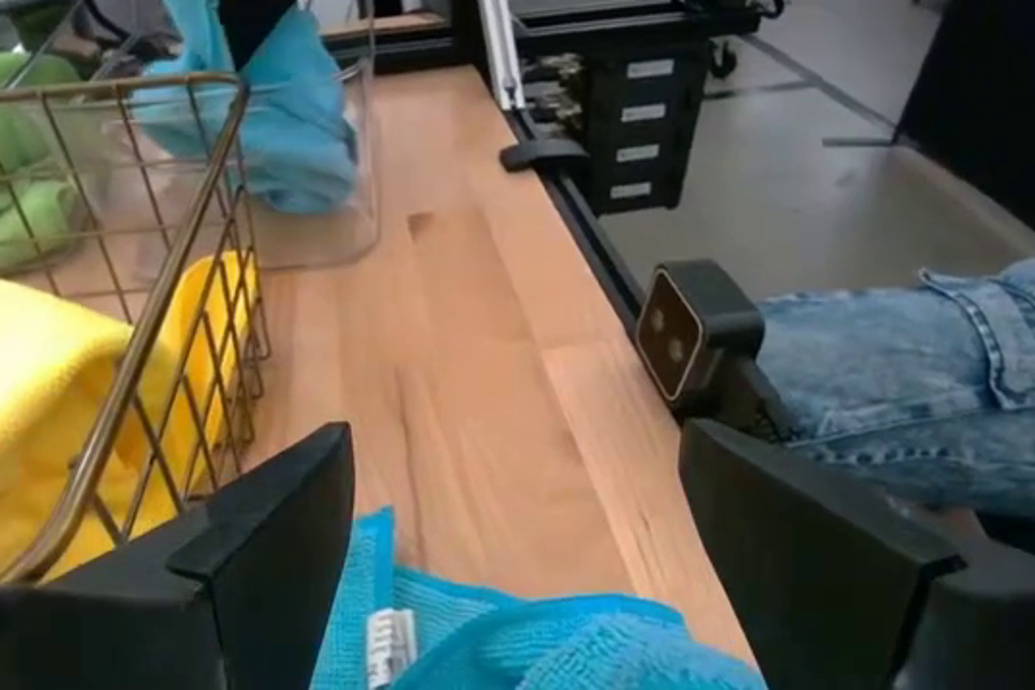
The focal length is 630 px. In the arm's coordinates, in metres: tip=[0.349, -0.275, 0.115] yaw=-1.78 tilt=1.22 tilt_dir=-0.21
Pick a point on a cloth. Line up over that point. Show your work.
Cloth: at (501, 640)
Going straight down, the gripper lands at: (498, 676)
Error right in the image ≈ 0.001 m
Error up in the image ≈ 0.009 m
Image right, in the arm's axes = (cos(yaw), sin(yaw)) = (cos(-1.78), sin(-1.78)) = (-0.208, -0.978)
Image up, in the arm's axes = (-sin(yaw), cos(yaw)) = (0.978, -0.208)
Move = error right * image right + error up * image up = 0.001 * (-0.208, -0.978) + 0.009 * (0.978, -0.208) = (0.009, -0.003) m
Target = tip + move = (0.349, -0.275) + (0.009, -0.003) = (0.358, -0.278) m
Distance to move = sqrt(0.009^2 + (-0.003)^2) = 0.009 m
Lined up already (within 0.02 m)? 0.009 < 0.02, so yes
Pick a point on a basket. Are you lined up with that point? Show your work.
Basket: at (111, 256)
Going straight down, the gripper lands at: (498, 676)
Error right in the image ≈ -0.221 m
Error up in the image ≈ 0.253 m
Image right, in the arm's axes = (cos(yaw), sin(yaw)) = (cos(-1.78), sin(-1.78)) = (-0.208, -0.978)
Image up, in the arm's axes = (-sin(yaw), cos(yaw)) = (0.978, -0.208)
Move = error right * image right + error up * image up = -0.221 * (-0.208, -0.978) + 0.253 * (0.978, -0.208) = (0.293, 0.164) m
Target = tip + move = (0.349, -0.275) + (0.293, 0.164) = (0.642, -0.111) m
Distance to move = sqrt(0.293^2 + 0.164^2) = 0.336 m
Lined up (within 0.02 m)? 0.336 >= 0.02, so no
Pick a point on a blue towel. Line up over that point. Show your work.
Blue towel: at (300, 138)
Going straight down, the gripper lands at: (498, 676)
Error right in the image ≈ -0.098 m
Error up in the image ≈ 0.269 m
Image right, in the arm's axes = (cos(yaw), sin(yaw)) = (cos(-1.78), sin(-1.78)) = (-0.208, -0.978)
Image up, in the arm's axes = (-sin(yaw), cos(yaw)) = (0.978, -0.208)
Move = error right * image right + error up * image up = -0.098 * (-0.208, -0.978) + 0.269 * (0.978, -0.208) = (0.283, 0.040) m
Target = tip + move = (0.349, -0.275) + (0.283, 0.040) = (0.632, -0.235) m
Distance to move = sqrt(0.283^2 + 0.040^2) = 0.286 m
Lined up already (within 0.02 m)? 0.286 >= 0.02, so no
